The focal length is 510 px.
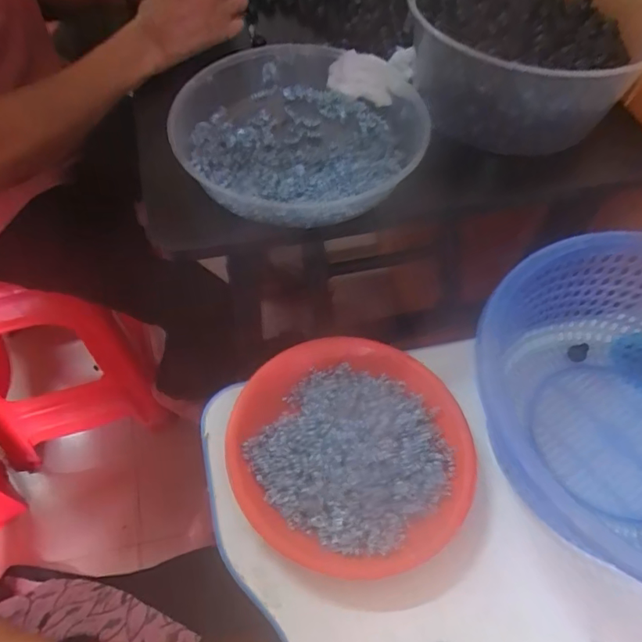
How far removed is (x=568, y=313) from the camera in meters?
0.501

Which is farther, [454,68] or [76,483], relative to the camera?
[76,483]

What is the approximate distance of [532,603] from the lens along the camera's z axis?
383mm

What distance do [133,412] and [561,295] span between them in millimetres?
791

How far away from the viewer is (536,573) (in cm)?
39.2

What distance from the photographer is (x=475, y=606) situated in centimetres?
37.6

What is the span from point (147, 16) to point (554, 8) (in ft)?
1.360

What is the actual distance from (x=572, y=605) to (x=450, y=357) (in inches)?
8.28

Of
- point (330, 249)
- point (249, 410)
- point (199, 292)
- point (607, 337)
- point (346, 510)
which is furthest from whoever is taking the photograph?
point (199, 292)

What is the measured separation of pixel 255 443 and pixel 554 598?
0.811ft

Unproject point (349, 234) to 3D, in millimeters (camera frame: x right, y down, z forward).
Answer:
(31, -98, 586)

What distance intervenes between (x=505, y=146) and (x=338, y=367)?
0.266 metres

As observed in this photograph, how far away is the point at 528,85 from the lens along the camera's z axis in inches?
17.58

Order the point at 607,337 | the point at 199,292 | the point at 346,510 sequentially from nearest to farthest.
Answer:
1. the point at 346,510
2. the point at 607,337
3. the point at 199,292

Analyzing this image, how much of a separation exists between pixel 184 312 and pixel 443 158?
0.407 m

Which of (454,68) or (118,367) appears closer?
(454,68)

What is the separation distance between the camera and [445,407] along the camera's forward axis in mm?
449

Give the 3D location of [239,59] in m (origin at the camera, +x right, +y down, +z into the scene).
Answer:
(-0.084, -0.265, 0.518)

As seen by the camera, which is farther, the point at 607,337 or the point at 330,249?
the point at 330,249

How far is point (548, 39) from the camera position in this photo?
49.8 cm

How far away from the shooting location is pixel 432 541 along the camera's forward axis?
15.08 inches

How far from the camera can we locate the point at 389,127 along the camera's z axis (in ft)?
1.696

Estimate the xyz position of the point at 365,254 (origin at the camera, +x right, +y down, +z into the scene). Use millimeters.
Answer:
(50, -78, 608)
